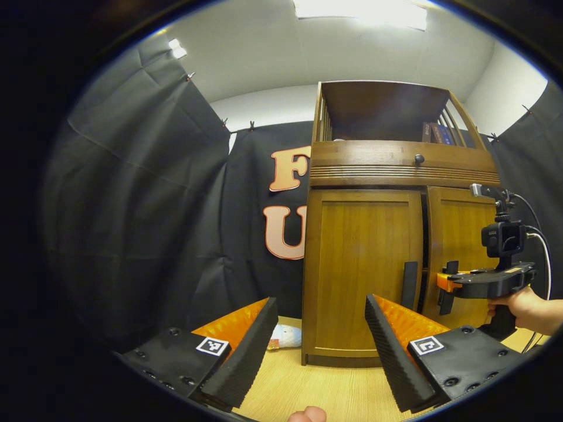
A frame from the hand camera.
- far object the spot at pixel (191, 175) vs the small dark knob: the spot at pixel (191, 175)
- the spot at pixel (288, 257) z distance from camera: 91.7 cm
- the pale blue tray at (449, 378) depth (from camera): no pale blue tray in view
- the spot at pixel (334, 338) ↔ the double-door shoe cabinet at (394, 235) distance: 33.4 cm
